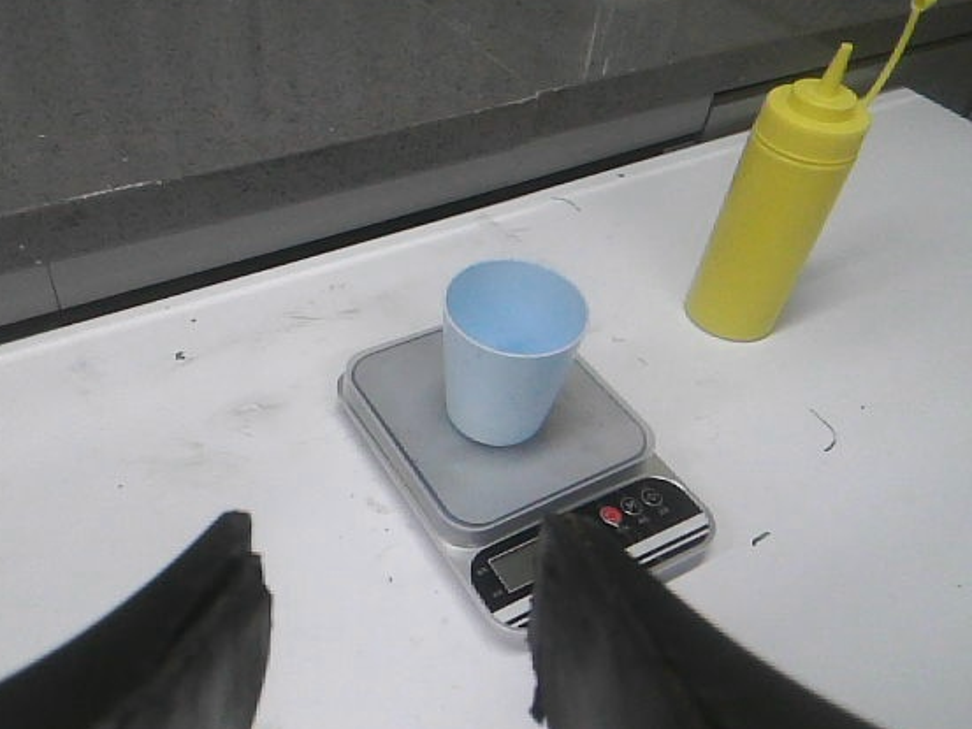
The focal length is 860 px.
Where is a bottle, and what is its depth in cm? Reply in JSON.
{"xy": [814, 122], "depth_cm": 50.2}
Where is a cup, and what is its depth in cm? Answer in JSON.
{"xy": [517, 318], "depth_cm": 47.7}
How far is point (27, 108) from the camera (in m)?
0.591
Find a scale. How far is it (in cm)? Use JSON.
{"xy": [482, 499], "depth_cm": 45.2}
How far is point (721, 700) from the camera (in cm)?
7.3
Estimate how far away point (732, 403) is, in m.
0.559
